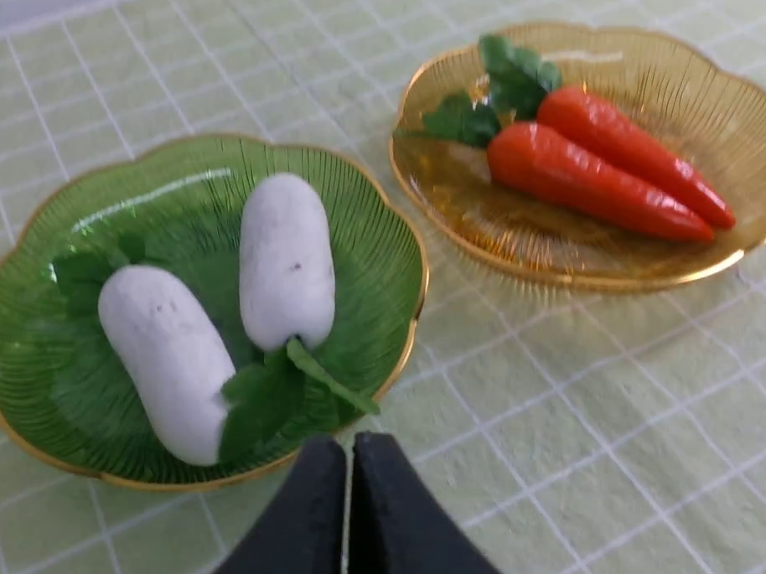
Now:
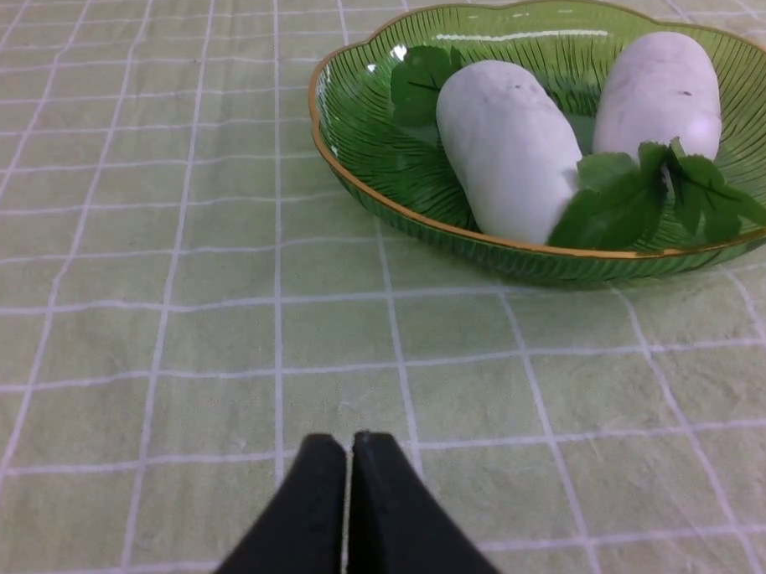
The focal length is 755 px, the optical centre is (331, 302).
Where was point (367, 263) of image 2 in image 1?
[79, 502]
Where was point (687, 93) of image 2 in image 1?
[298, 265]
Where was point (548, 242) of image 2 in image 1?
[218, 455]
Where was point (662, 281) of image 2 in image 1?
[322, 432]
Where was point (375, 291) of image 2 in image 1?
[93, 534]
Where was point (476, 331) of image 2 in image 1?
[186, 546]
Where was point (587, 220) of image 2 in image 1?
[245, 424]
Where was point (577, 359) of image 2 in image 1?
hidden
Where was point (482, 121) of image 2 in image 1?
[136, 353]
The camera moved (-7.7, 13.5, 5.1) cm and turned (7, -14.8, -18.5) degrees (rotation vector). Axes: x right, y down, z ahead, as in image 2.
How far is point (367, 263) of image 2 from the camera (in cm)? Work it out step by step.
In image 1: (79, 502)
Lens distortion: small
Without the rotation = (79, 502) rotated by (-7, 14.8, 18.5) degrees = (212, 529)
Shift in y = 529 - 263 = 266 px
Pixels from centre = 529 - 302 = 227 px
Depth = (focal length * move down - pixels from centre * move ahead) / shift = (755 * 13.5 - 227 * 5.1) / 266 = (10192.5 - 1157.7) / 266 = 9034.8 / 266 = 34.0 cm
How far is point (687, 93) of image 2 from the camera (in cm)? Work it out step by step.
In image 1: (298, 265)
Lens distortion: small
Without the rotation = (298, 265) rotated by (-7, 14.8, 18.5) degrees = (491, 380)
Shift in y = 380 - 93 = 287 px
Pixels from centre = 380 - 302 = 78 px
Depth = (focal length * move down - pixels from centre * move ahead) / shift = (755 * 13.5 - 78 * 5.1) / 287 = (10192.5 - 397.8) / 287 = 9794.7 / 287 = 34.1 cm
